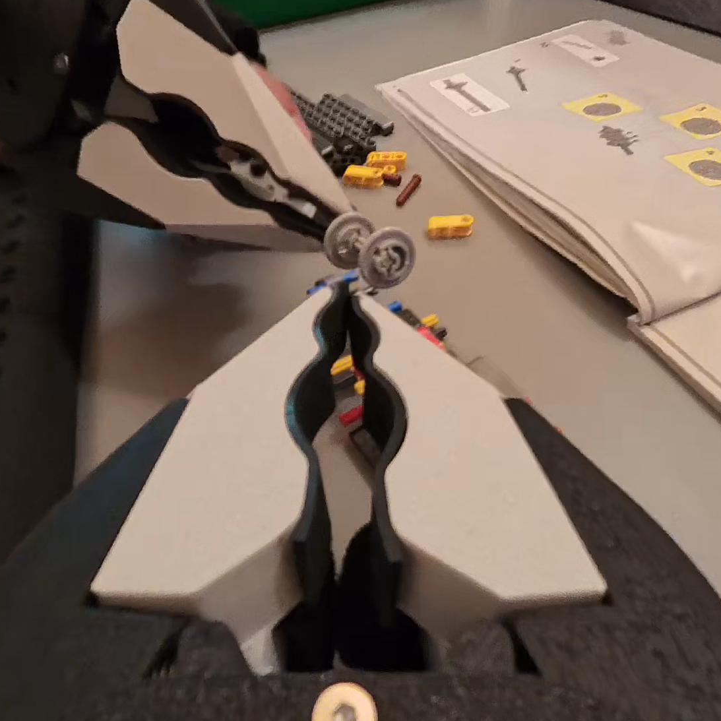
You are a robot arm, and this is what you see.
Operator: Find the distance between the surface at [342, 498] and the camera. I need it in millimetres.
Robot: 196 mm
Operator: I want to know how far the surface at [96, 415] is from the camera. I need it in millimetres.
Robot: 226 mm
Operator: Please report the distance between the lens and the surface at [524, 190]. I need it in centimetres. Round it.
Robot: 27 cm
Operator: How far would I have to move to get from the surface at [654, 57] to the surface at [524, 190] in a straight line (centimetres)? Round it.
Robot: 20 cm
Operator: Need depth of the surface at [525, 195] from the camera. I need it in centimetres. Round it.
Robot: 27 cm
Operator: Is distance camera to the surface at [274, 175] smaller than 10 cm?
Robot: No
